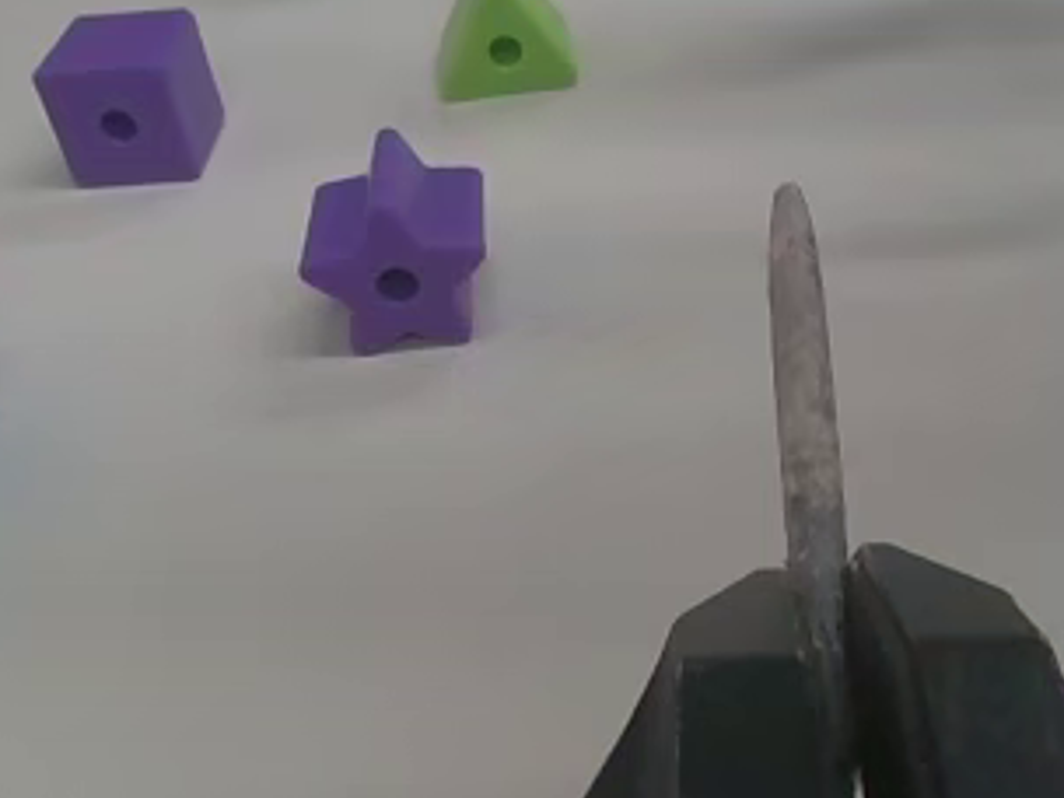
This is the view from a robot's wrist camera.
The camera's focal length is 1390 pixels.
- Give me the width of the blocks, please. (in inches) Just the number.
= 1.3
